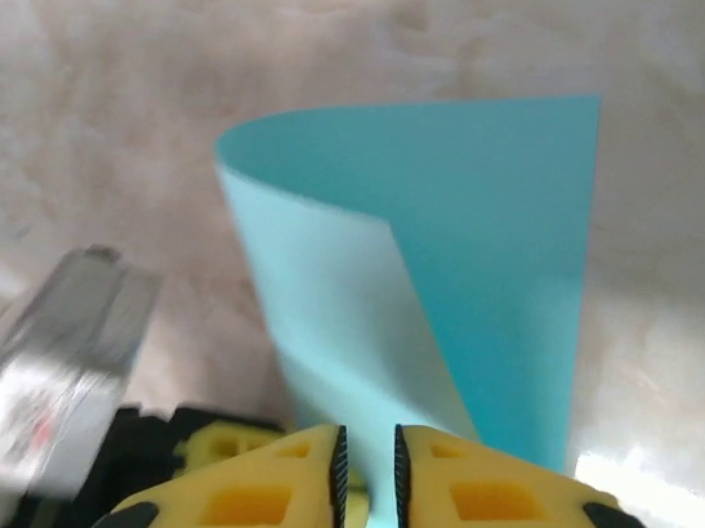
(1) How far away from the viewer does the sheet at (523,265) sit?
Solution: 131mm
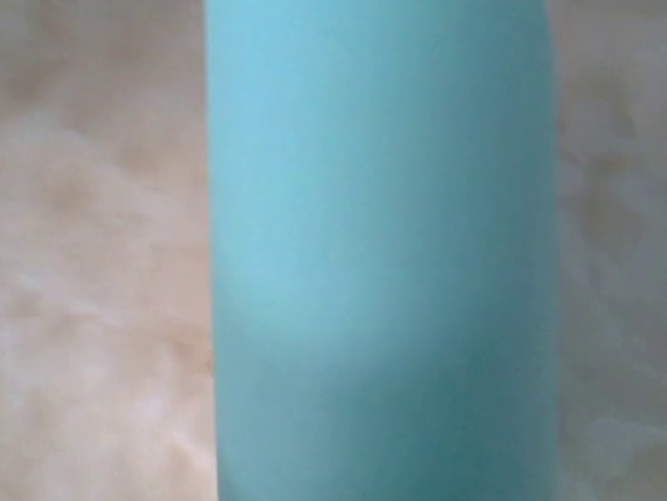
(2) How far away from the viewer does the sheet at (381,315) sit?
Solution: 53mm
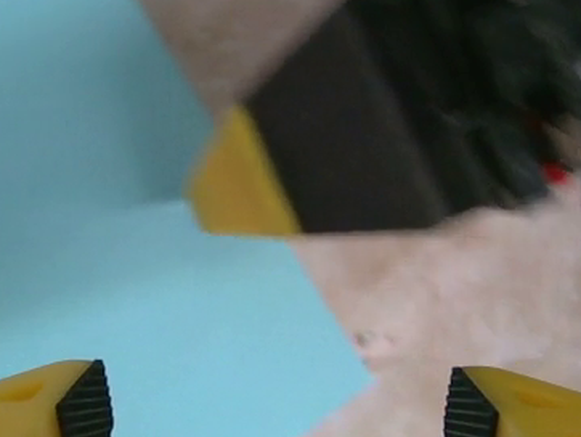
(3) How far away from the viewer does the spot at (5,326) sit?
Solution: 189mm
